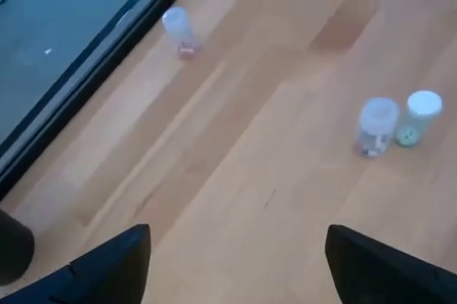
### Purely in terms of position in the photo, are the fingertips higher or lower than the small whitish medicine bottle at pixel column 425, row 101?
The fingertips are lower in the photo.

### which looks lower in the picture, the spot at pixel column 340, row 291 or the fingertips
The spot at pixel column 340, row 291 is lower in the picture.

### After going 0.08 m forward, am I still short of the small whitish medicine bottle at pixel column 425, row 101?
Yes

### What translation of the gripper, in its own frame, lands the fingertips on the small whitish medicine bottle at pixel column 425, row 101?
You'd move 18.5 cm right, 2.7 cm up and 20.7 cm forward.

